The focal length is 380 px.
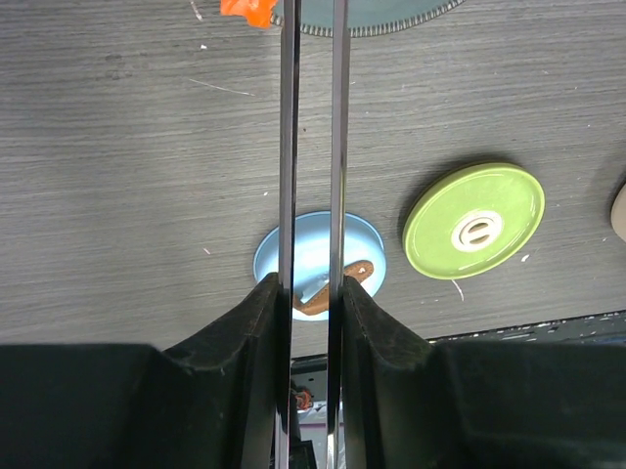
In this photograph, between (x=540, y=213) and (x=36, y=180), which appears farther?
(x=540, y=213)

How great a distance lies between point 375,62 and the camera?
0.738 feet

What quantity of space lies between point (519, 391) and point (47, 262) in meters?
0.330

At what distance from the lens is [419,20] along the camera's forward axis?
0.193 meters

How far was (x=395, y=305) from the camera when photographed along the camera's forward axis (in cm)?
38.3

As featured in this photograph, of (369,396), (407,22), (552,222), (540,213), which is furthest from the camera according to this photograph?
(552,222)

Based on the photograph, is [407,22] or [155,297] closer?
[407,22]

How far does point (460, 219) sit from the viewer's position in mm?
304

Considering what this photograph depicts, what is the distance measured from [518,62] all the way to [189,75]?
20.1 cm

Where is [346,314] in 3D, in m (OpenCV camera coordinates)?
(0.009, 0.022, 0.106)

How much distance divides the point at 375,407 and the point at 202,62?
205mm

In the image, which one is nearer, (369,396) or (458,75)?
(369,396)

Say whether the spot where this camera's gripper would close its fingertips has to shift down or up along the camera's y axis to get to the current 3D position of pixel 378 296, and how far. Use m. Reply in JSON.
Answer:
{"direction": "down", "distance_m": 0.041}

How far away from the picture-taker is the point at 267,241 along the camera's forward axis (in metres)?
0.296

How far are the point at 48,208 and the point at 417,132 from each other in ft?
0.829

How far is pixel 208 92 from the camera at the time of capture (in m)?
0.221

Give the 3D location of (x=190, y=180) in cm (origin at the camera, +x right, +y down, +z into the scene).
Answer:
(-8.3, -3.7, 25.7)

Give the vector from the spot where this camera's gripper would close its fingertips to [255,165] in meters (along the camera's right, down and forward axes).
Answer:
(-0.036, -0.064, 0.108)

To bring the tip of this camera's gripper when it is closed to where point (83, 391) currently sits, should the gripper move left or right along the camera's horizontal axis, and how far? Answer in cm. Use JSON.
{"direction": "left", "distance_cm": 1.7}

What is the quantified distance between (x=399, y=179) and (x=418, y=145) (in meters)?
0.029

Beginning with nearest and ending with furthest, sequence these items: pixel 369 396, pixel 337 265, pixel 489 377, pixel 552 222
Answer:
1. pixel 489 377
2. pixel 369 396
3. pixel 337 265
4. pixel 552 222

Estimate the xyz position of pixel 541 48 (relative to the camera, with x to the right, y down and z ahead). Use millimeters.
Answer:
(141, -116, 235)

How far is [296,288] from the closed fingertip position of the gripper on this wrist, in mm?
159

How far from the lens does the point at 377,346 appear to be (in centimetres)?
7.8

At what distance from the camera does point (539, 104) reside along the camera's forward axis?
0.260 meters

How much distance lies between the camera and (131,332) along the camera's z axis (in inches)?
13.69

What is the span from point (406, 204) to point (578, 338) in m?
0.366
